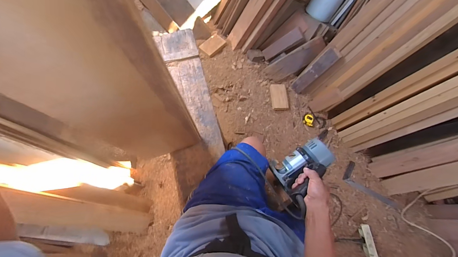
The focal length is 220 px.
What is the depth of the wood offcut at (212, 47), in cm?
147.3
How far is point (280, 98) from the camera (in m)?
1.404
